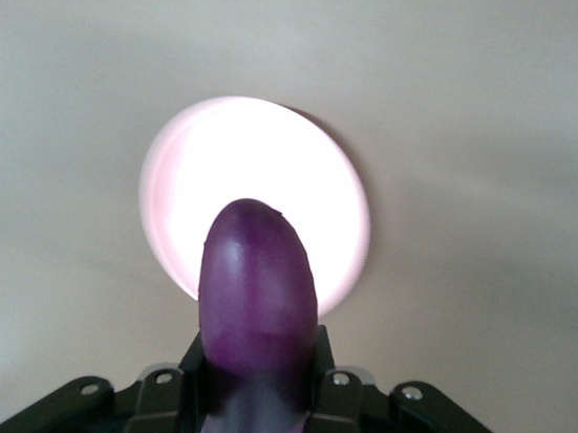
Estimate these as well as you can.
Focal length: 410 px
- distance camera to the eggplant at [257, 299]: 0.124 metres
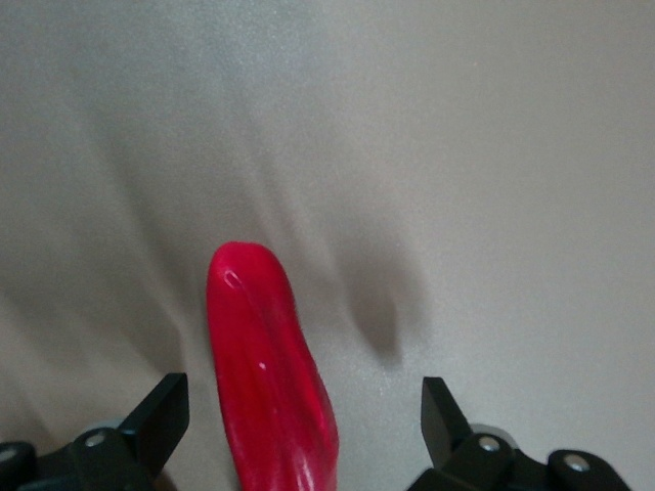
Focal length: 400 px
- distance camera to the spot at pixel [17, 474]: 0.094 metres
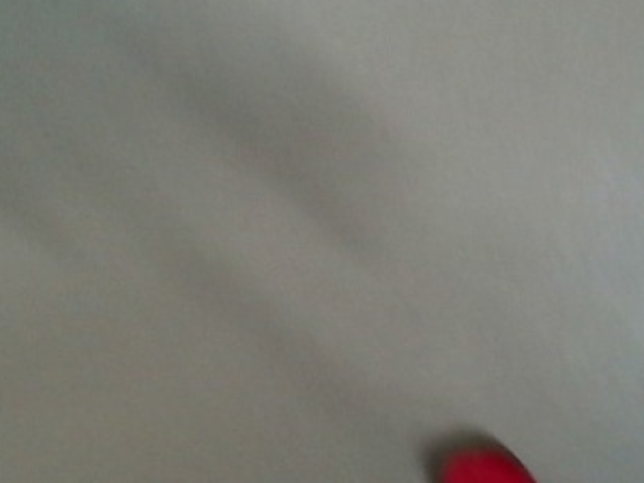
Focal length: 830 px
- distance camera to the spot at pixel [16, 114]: 0.266 metres
